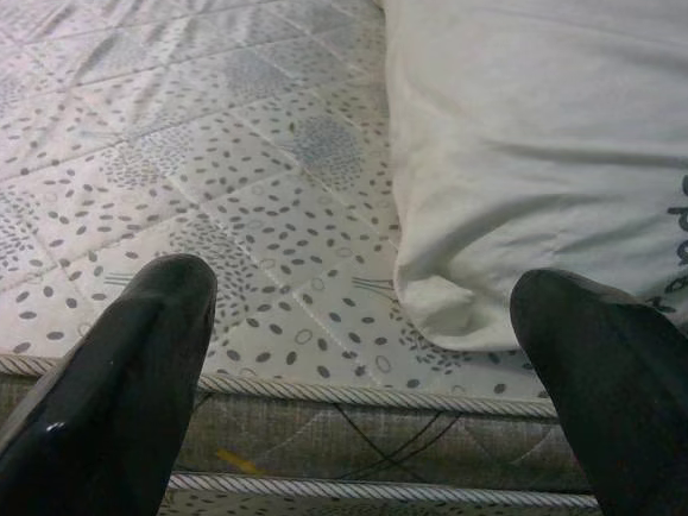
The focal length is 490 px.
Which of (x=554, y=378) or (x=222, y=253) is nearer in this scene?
(x=554, y=378)

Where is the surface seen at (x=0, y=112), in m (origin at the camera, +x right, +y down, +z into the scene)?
(-0.290, -0.123, 0.401)

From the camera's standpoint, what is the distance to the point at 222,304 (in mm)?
301

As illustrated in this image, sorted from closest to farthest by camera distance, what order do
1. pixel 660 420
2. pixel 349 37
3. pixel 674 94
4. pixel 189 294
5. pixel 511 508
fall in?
1. pixel 660 420
2. pixel 189 294
3. pixel 674 94
4. pixel 511 508
5. pixel 349 37

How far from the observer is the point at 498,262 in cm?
26.6

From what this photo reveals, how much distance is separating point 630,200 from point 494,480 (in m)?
0.18

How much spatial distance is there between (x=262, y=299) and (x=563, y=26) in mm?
258

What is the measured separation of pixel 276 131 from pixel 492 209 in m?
0.24

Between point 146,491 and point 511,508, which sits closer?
point 146,491

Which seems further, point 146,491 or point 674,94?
point 674,94

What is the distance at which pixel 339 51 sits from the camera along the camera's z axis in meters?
0.58

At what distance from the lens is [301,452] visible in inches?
11.12

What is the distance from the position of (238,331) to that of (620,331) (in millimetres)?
244

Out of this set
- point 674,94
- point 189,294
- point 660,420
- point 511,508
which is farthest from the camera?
point 511,508

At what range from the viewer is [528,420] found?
0.29 meters

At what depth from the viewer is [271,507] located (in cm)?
33.1

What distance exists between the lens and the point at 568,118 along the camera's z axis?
26.8cm

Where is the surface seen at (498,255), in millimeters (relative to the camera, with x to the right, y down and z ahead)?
(84, -2, 266)

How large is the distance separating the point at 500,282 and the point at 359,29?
486 millimetres

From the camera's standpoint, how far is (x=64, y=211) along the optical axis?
33.5 centimetres

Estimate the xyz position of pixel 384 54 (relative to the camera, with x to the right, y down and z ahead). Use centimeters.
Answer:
(5.0, -25.3, 59.7)

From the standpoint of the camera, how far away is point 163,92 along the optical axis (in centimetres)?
45.5

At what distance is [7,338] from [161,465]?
0.25 meters
